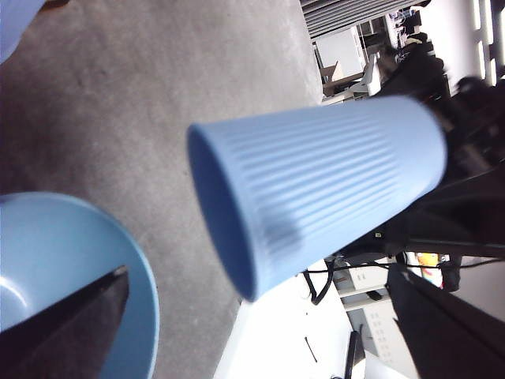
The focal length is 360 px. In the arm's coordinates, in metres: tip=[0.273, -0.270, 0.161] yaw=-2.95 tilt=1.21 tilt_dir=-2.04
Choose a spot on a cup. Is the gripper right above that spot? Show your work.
Cup: at (316, 189)
Spot straight below the gripper: (261, 276)
Gap right in the image: about -0.001 m
Gap up in the image: about 0.027 m
Image right, in the arm's axes = (cos(yaw), sin(yaw)) = (cos(-2.95), sin(-2.95)) = (-0.982, -0.190)
Image up, in the arm's axes = (-sin(yaw), cos(yaw)) = (0.190, -0.982)
Move = gap right * image right + gap up * image up = -0.001 * (-0.982, -0.190) + 0.027 * (0.190, -0.982) = (0.006, -0.026) m
New position = tip + move = (0.273, -0.270) + (0.006, -0.026) = (0.279, -0.296) m
Distance to move = sqrt(0.006^2 + (-0.026)^2) = 0.027 m
Lined up (within 0.02 m)? 0.027 >= 0.02, so no
